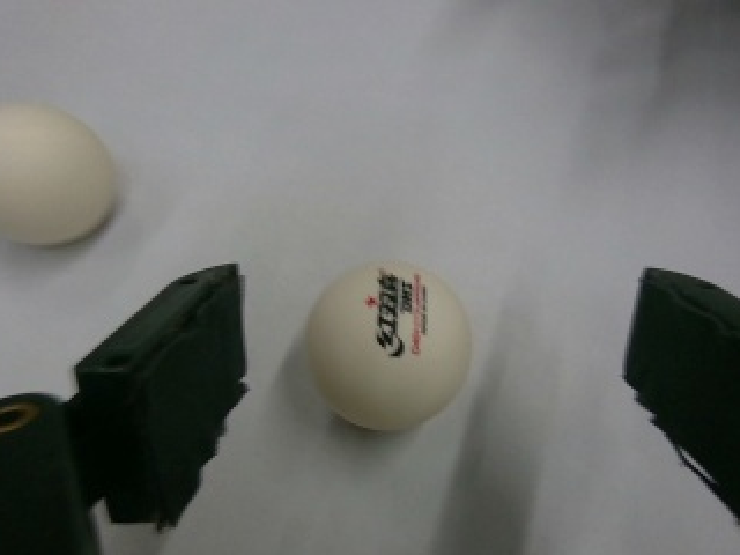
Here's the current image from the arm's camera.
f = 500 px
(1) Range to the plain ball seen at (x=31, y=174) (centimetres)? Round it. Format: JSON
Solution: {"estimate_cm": 14}
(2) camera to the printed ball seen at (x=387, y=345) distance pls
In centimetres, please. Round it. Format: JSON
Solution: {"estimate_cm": 10}
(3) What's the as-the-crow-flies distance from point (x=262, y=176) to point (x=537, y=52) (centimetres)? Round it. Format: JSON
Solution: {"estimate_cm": 13}
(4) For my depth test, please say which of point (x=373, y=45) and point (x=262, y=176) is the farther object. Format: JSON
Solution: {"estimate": "point (x=373, y=45)"}
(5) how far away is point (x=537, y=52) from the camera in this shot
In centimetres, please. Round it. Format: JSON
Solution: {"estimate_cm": 21}
